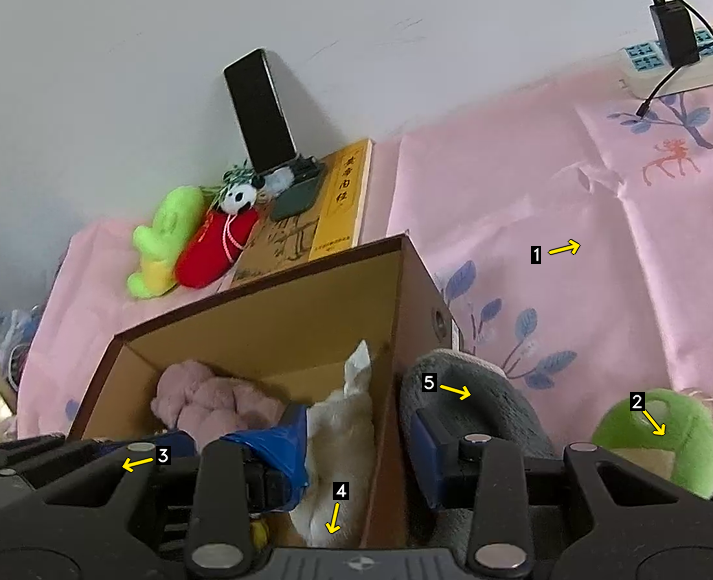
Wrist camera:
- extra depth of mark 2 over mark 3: 0.09 m
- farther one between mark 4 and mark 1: mark 1
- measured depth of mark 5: 0.21 m
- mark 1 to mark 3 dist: 0.36 m
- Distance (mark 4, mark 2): 0.18 m
